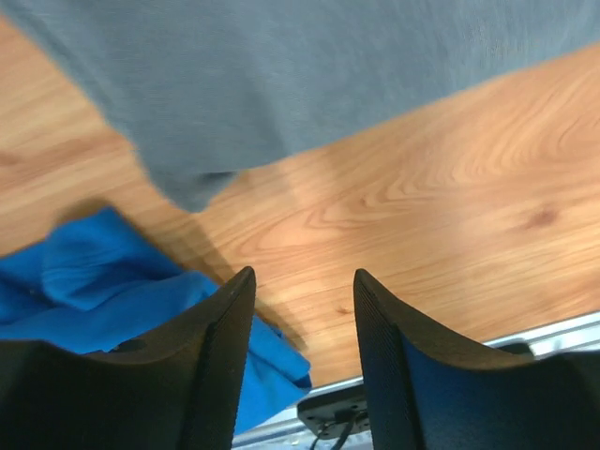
Measured along the approach axis, the fingertips are short of the cloth at [90, 288] by 6mm.
Counting only the direction the gripper points, the grey garment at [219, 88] is ahead of the jaw tips by 39mm.
Centering the tool tip on the grey garment calls for a sideways translation of 30mm left.
The off-center distance of the cloth at [90, 288] from the gripper centerline is 99mm left.
